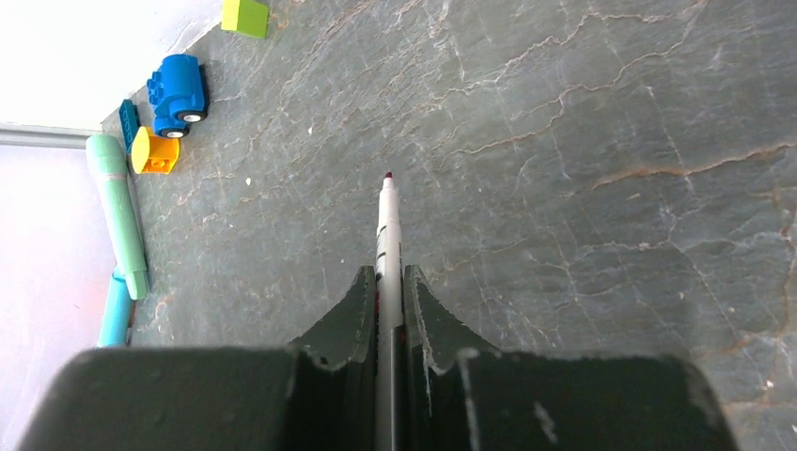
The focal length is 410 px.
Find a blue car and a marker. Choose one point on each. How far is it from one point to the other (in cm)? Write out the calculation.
Blue car: at (175, 85), depth ~ 37.2 cm
Marker: at (388, 229), depth ~ 15.5 cm
Gap in the image plane ~ 24.1 cm
Depth gap = 37.2 - 15.5 = 21.7 cm
Straight-line distance = sqrt(gap in the image plane**2 + depth gap**2) = sqrt(24.1**2 + 21.7**2) = 32.4 cm
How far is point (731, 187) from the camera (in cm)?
13.9
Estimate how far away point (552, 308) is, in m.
0.185
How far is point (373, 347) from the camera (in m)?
0.077
